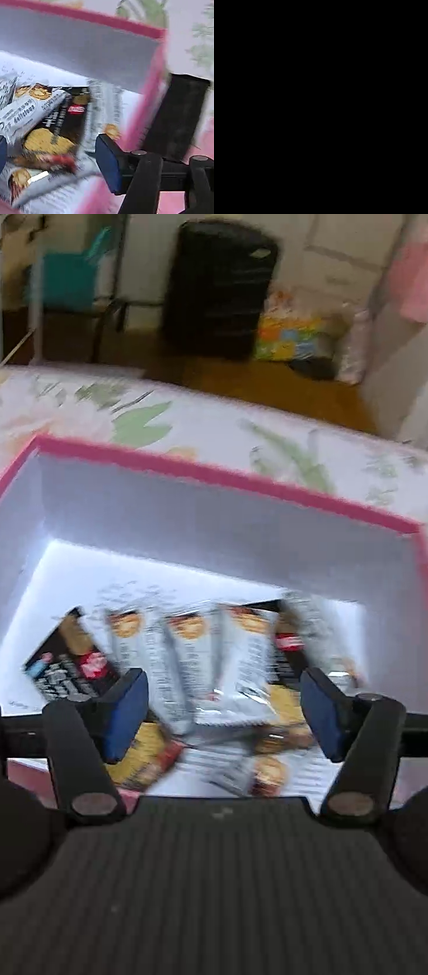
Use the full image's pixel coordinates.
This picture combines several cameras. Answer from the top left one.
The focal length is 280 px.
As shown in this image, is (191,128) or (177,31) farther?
(177,31)

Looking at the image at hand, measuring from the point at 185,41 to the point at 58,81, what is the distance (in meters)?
0.199

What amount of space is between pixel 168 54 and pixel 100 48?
0.399ft

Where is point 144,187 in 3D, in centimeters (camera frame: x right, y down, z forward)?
(1.1, 2.3, 7.9)

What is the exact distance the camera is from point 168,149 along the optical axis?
0.289 meters

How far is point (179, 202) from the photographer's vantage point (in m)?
0.261

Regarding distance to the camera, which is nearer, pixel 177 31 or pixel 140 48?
pixel 140 48

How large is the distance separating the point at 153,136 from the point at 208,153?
6.6 centimetres

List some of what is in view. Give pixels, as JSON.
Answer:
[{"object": "white wafer bar", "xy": [24, 111]}]

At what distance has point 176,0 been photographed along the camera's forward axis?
48.3cm

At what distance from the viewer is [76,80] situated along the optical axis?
0.365 meters

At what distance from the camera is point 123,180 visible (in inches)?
3.99

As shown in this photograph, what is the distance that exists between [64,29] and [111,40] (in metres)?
0.059

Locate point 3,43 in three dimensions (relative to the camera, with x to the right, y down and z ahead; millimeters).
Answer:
(-152, -93, 389)

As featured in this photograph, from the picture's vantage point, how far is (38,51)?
36.6 cm

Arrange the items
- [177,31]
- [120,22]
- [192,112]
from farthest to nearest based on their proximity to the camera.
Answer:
[177,31] > [192,112] > [120,22]

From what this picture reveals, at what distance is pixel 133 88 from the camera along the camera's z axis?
0.341 metres

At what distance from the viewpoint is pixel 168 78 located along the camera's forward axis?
0.357m
